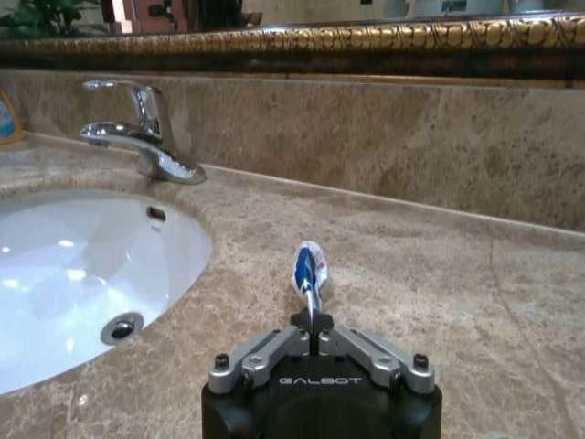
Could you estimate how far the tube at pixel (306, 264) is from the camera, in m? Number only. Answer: 0.241
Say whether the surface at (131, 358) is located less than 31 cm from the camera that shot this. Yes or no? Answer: Yes.
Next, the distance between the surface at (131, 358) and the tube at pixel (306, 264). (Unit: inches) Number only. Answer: 5.5
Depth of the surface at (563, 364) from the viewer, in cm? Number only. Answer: 21.2
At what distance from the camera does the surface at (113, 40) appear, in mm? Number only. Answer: 593
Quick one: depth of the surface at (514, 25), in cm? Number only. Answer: 32.4
